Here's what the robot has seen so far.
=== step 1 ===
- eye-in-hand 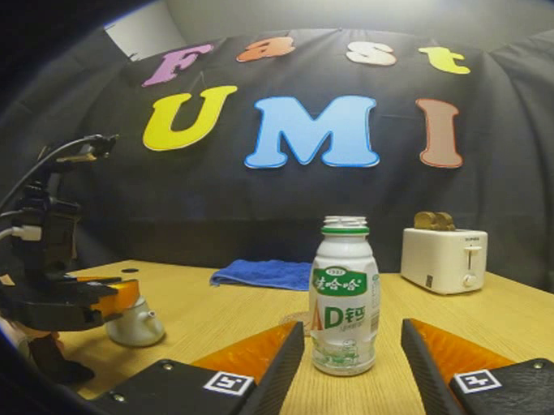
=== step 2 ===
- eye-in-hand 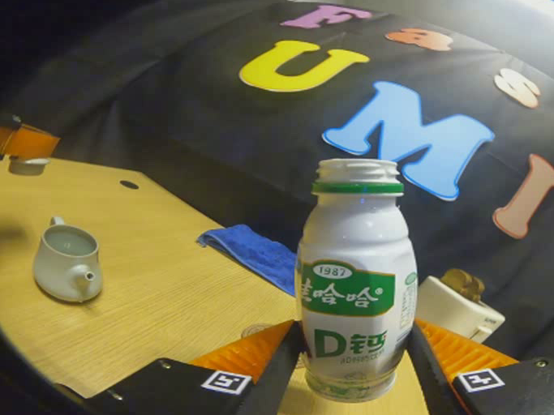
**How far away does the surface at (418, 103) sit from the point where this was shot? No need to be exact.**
approximately 54 cm

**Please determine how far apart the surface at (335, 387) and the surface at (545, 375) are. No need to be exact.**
approximately 10 cm

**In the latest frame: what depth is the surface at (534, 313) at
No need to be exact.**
approximately 38 cm

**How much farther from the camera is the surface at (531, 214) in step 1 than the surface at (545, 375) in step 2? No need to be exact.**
49 cm

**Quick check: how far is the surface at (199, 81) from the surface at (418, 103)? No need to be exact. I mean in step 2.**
approximately 67 cm

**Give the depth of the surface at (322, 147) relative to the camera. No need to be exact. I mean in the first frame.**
approximately 69 cm

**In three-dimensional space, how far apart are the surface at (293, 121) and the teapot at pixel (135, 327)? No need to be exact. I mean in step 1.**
approximately 67 cm

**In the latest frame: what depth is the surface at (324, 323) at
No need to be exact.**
approximately 10 cm

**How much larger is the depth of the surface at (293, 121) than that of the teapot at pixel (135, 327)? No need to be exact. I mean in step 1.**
approximately 48 cm

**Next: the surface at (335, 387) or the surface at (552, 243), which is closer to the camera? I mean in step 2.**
the surface at (335, 387)

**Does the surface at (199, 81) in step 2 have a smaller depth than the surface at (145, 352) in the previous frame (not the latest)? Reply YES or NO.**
NO

